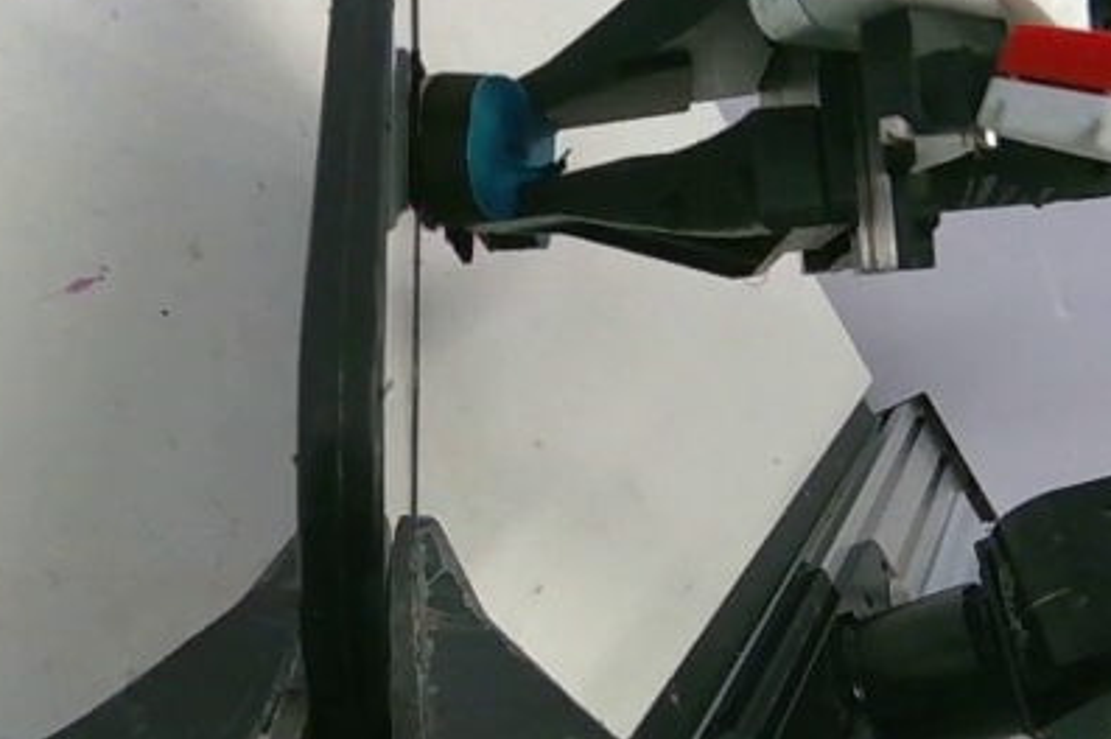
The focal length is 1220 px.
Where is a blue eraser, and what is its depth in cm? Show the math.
Location: (513, 132)
Edge pixels: (505, 78), (516, 214)
Size in the image = √((516 − 505)² + (214 − 78)²) = 136 px
Real size ≈ 3.3 cm
Distance from the camera = focal length × real size ÷ size in the image = 1220 × 3.3 ÷ 136 = 29.6 cm
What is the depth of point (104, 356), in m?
0.29
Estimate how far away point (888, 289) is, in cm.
74.4
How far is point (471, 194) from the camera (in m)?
0.28
